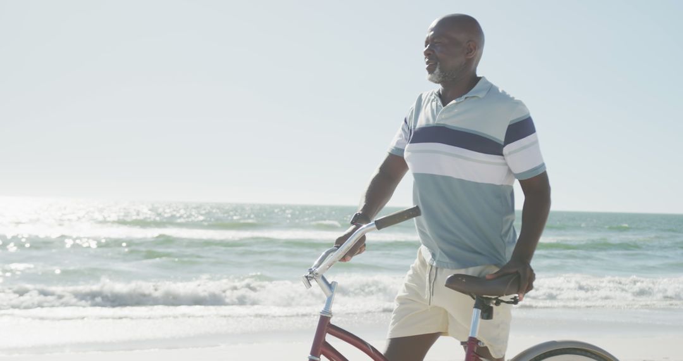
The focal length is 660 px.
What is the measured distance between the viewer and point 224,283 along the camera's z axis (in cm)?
1085

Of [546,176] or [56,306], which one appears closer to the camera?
[546,176]

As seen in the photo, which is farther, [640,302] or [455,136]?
[640,302]

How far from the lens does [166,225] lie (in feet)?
92.7

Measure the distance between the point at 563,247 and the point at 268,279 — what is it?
42.9ft

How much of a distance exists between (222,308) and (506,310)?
262 inches

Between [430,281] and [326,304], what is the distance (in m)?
0.40

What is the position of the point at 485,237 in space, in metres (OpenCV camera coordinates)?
(0.41, 0.16, 1.90)

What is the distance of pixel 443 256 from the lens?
1.94m

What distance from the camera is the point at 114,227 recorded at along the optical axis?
90.0 feet

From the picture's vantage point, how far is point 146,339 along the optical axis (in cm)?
610

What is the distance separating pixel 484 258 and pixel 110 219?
107ft

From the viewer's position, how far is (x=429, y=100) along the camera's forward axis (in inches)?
80.0

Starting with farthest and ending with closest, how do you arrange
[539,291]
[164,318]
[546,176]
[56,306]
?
[539,291], [56,306], [164,318], [546,176]

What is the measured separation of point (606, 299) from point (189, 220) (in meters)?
25.7

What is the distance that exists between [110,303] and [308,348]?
15.4 feet

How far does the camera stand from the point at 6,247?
17.0 metres

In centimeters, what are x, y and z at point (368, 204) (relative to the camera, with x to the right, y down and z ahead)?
(8, 8, 210)

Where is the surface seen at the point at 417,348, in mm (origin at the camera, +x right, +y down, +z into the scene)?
(231, 509, 2010)

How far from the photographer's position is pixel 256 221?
29.3 m

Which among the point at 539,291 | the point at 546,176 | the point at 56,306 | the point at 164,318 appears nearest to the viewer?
the point at 546,176

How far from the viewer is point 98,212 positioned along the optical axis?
49969 mm

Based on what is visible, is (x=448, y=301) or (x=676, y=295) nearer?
(x=448, y=301)
